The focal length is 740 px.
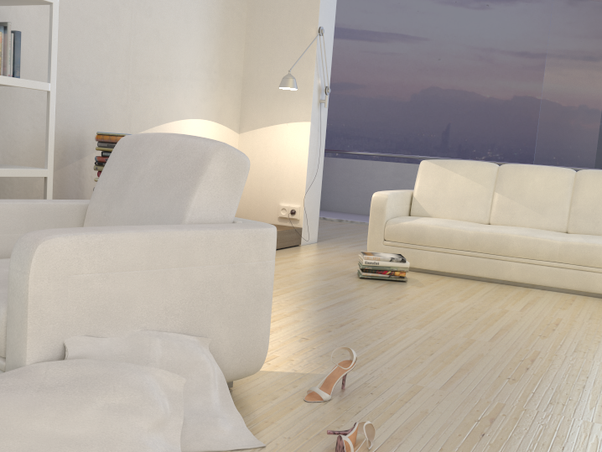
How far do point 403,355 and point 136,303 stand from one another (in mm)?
1461

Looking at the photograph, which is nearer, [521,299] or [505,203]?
[521,299]

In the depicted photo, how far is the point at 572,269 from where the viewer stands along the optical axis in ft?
16.8

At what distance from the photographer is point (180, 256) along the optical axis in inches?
85.6

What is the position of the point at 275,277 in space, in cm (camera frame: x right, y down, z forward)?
(-17, 34, 484)

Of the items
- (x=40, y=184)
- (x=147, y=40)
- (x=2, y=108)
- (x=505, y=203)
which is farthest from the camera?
(x=505, y=203)

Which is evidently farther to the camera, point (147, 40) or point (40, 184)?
point (147, 40)

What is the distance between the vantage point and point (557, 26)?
8.05m

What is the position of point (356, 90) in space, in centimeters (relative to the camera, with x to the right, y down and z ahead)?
(98, -238, 1318)

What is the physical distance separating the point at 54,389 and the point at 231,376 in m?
0.72

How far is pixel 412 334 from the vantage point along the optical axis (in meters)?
3.58

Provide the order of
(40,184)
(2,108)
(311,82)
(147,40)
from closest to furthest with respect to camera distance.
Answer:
(2,108), (40,184), (147,40), (311,82)

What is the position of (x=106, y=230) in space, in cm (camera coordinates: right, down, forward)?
(-54, 1, 203)

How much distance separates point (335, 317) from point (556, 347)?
1072 mm

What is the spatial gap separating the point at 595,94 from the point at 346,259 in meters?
3.74

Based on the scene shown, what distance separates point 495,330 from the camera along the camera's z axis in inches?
150

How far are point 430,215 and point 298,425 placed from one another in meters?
4.00

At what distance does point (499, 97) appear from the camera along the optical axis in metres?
13.9

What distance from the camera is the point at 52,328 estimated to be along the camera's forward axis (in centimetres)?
191

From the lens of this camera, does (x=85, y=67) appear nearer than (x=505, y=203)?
Yes

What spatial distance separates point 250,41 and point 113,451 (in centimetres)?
542

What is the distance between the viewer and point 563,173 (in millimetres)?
5743

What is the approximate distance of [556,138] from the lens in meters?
8.11
